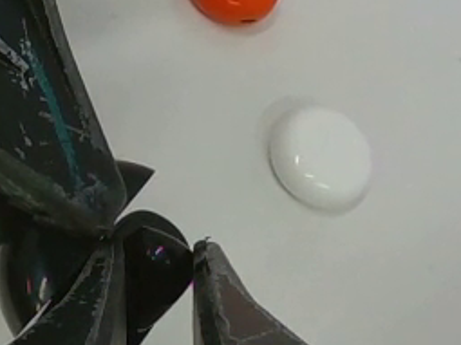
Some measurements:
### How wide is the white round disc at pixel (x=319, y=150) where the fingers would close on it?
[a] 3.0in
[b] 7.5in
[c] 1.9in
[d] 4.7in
[c] 1.9in

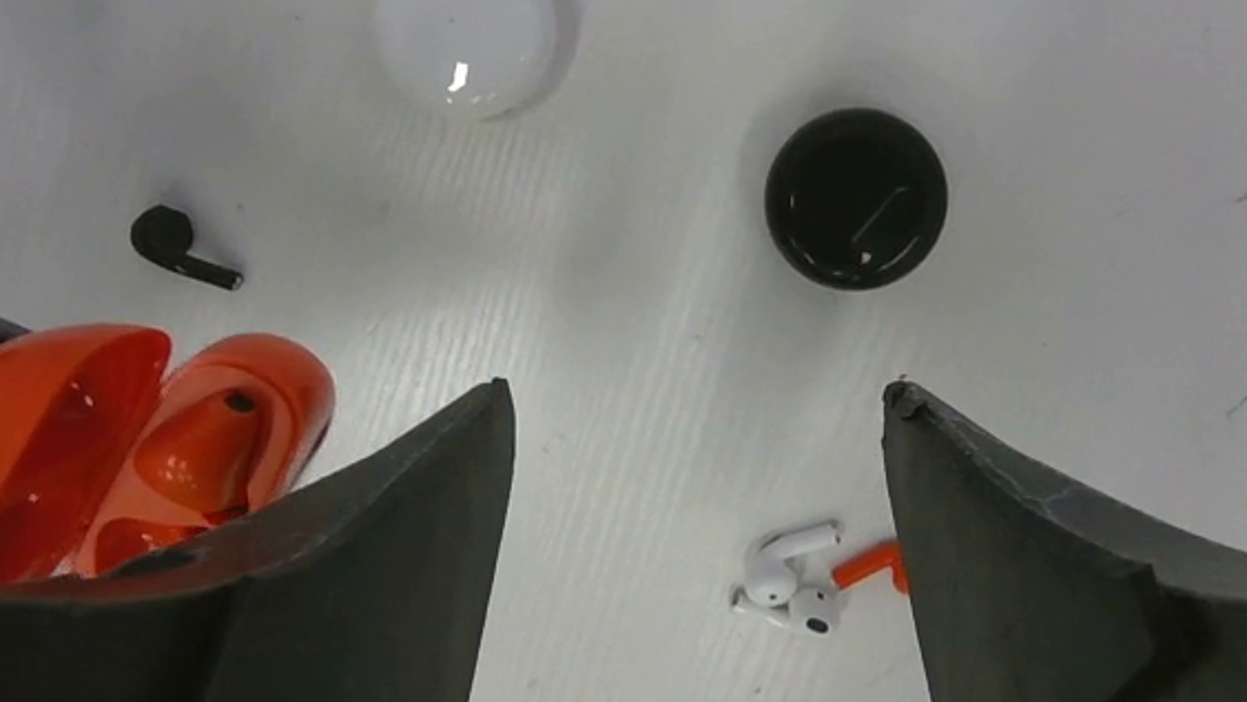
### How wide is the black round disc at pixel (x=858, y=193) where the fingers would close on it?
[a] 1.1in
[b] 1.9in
[b] 1.9in

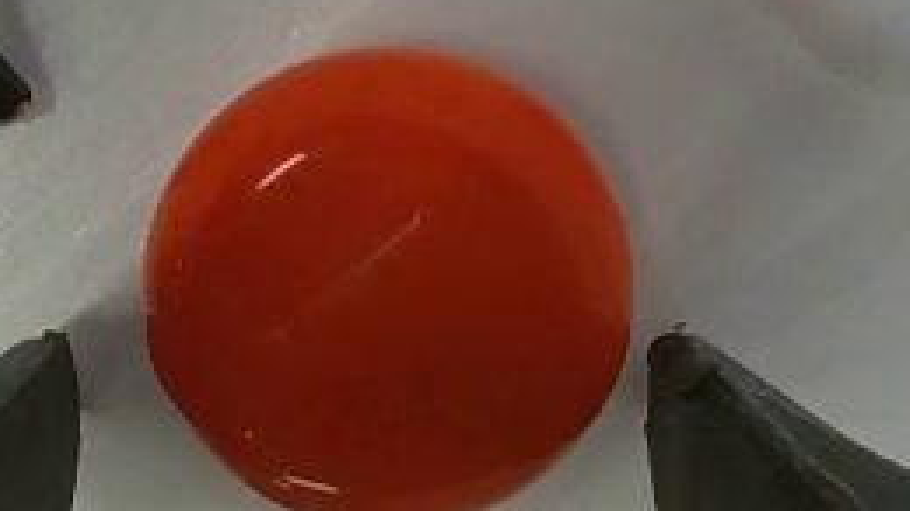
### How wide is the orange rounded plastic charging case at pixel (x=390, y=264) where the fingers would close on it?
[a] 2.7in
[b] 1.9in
[b] 1.9in

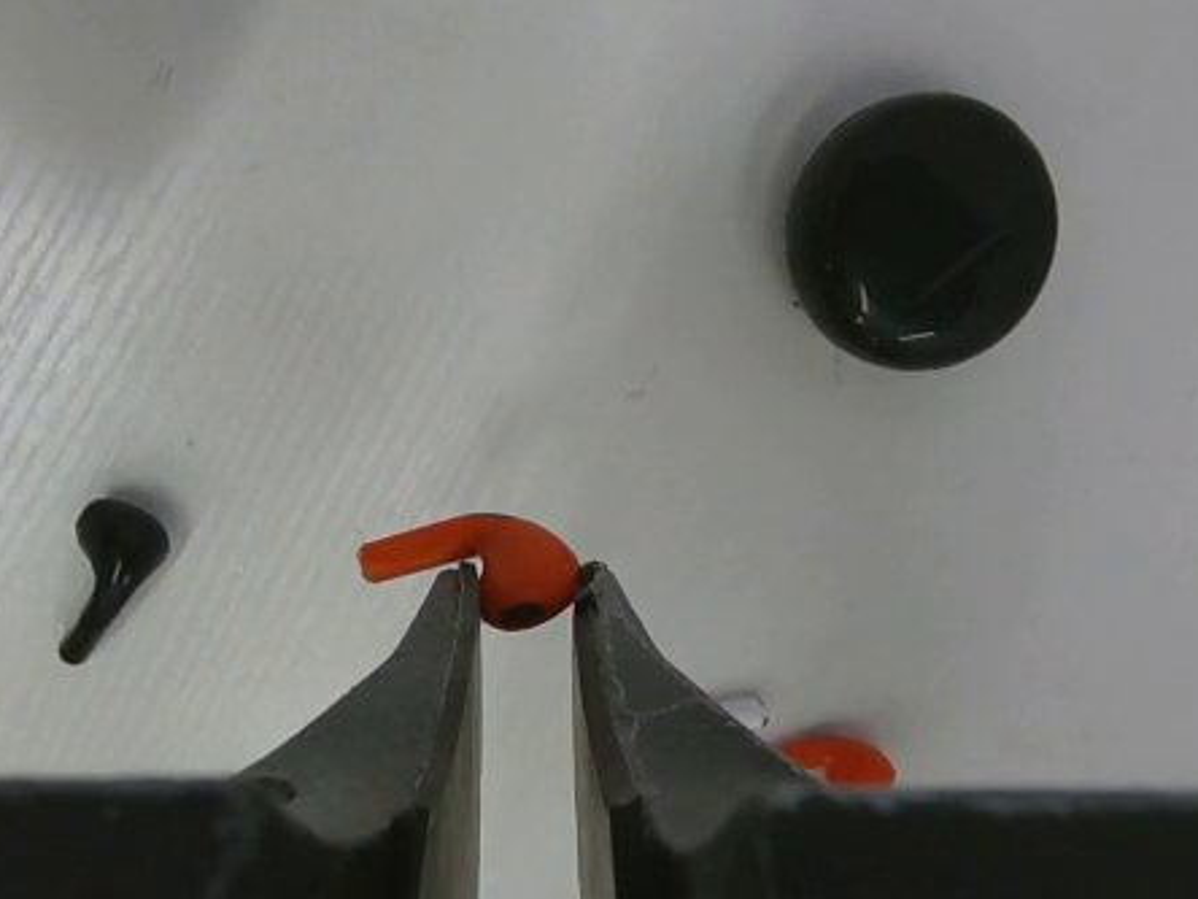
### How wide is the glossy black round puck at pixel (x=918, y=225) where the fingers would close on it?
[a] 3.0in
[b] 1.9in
[b] 1.9in

